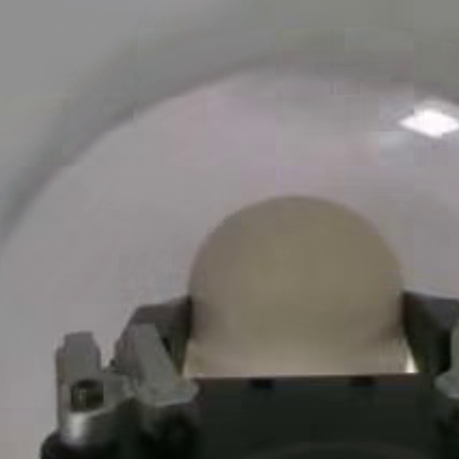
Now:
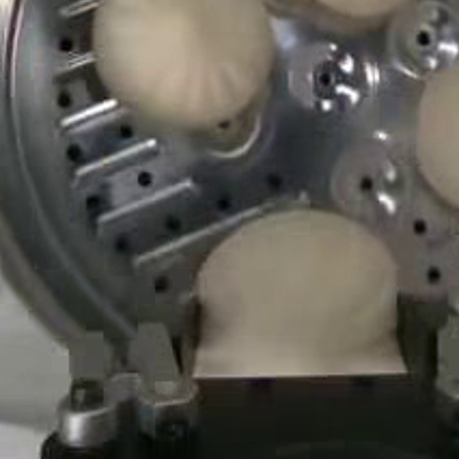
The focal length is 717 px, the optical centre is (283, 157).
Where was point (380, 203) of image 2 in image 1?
out of view
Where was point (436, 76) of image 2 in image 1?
out of view
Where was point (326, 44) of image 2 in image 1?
out of view
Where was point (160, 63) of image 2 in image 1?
out of view
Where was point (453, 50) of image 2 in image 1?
out of view
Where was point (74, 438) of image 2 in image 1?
on the gripper
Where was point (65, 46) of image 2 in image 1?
out of view
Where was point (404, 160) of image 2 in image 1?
out of view
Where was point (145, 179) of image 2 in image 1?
out of view
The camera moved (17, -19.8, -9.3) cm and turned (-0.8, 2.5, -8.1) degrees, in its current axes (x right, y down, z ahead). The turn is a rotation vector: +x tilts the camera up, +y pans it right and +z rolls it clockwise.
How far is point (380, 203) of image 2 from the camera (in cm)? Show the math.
Match in image 1: out of view, so can't triangulate
Estimated depth ≈ 32.4 cm
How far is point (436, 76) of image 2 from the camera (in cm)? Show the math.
Match in image 1: out of view, so can't triangulate
Estimated depth ≈ 32.1 cm
